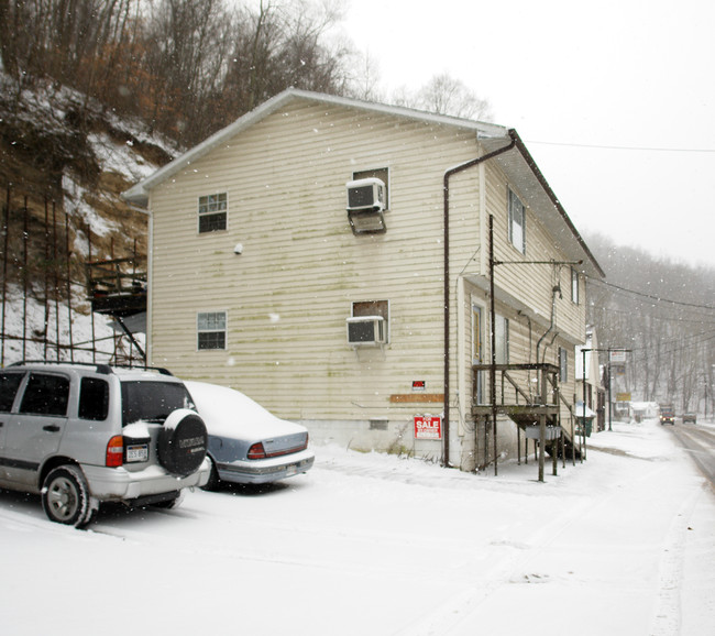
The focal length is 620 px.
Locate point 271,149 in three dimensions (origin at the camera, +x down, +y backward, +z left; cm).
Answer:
(-420, -1550, 215)

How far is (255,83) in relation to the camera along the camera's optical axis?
33312mm

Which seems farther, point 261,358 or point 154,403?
point 261,358

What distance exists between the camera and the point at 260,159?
1560 centimetres

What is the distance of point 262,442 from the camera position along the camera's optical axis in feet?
29.7

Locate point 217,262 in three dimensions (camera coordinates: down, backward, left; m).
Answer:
(-1.41, -15.77, 3.55)

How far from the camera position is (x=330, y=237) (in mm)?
14477

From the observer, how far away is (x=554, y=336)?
2070cm

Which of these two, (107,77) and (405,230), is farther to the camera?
(107,77)

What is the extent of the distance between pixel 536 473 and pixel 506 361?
11.5 ft

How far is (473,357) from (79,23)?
2704 centimetres

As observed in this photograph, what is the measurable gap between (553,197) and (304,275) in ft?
23.6

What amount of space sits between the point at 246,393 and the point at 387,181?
236 inches

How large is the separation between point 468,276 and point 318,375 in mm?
4050

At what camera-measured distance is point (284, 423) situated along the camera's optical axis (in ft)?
33.6

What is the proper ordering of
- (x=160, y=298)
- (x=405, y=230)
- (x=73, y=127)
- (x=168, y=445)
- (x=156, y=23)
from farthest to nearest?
(x=156, y=23)
(x=73, y=127)
(x=160, y=298)
(x=405, y=230)
(x=168, y=445)

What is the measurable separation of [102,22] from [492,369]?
28.6 meters

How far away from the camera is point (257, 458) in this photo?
902 cm

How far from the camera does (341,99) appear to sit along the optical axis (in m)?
14.4

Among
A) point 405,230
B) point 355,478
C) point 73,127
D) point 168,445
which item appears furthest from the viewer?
point 73,127

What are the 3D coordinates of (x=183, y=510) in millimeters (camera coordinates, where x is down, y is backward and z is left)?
(2448, -7938, 2223)

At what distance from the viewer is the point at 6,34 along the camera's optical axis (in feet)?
84.7

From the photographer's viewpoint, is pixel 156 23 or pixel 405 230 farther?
pixel 156 23
